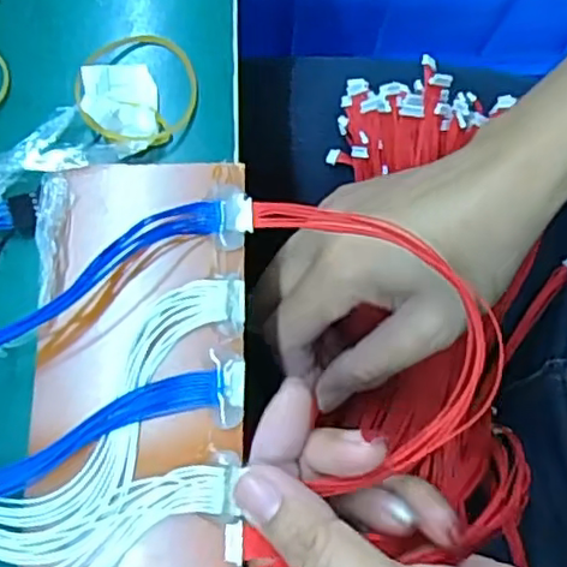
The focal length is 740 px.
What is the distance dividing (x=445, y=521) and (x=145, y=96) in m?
0.189

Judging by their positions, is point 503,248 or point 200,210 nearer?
point 200,210

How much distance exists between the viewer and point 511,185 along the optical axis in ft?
0.985

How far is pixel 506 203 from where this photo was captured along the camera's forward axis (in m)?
0.299

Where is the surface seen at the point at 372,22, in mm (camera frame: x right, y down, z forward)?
(96, -279, 771)

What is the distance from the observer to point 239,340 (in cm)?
25.9

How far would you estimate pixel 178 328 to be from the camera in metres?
0.258

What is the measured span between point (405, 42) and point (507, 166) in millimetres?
552

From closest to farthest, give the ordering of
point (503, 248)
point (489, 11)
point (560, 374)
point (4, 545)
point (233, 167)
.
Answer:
point (4, 545), point (233, 167), point (503, 248), point (560, 374), point (489, 11)

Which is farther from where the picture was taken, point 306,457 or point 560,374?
point 560,374

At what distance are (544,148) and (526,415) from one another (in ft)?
0.489

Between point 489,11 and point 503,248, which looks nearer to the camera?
point 503,248

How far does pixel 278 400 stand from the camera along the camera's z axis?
250 mm

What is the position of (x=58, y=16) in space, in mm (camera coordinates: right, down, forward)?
(-94, -112, 297)

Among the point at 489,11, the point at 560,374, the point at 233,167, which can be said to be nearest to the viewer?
the point at 233,167

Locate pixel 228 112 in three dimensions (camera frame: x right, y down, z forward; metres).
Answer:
(-0.022, -0.068, 0.287)

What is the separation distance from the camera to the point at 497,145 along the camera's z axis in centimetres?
31.6

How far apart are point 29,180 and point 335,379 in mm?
156

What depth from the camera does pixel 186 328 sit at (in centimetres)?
25.8

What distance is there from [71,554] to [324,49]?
0.683 meters

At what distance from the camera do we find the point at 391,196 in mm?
316

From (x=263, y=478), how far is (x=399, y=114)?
0.210m

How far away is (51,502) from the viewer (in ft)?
0.812
